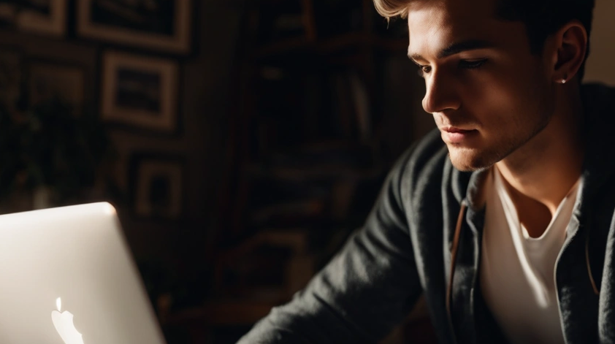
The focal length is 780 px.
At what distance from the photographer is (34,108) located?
2.69 meters

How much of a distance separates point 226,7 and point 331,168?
1078 millimetres

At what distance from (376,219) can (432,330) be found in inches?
33.9

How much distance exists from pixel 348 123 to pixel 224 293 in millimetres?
851

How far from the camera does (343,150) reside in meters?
3.01

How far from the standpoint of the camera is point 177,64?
344 cm

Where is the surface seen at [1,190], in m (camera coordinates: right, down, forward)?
(-1.05, 0.07, 2.66)

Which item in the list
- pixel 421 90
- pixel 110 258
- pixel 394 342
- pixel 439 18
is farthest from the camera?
pixel 421 90

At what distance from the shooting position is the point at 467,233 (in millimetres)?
1417

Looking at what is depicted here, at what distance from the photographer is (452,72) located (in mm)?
1242

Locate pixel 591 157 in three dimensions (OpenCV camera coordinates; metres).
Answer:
(0.46, -0.02, 1.26)

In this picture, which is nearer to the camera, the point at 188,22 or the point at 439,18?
the point at 439,18

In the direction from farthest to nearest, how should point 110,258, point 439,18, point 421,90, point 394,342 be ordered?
point 421,90 > point 394,342 > point 439,18 > point 110,258

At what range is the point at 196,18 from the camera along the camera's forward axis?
351cm

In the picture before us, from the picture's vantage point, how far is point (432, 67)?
1.25 metres

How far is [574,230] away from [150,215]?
7.73 ft

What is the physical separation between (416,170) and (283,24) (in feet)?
6.28

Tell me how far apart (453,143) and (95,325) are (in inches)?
29.9

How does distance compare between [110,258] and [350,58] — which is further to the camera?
[350,58]

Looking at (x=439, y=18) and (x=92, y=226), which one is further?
(x=439, y=18)

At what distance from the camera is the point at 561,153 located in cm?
135

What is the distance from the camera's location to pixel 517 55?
1260 millimetres

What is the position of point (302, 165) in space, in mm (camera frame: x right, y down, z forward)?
(-22, -27, 3145)
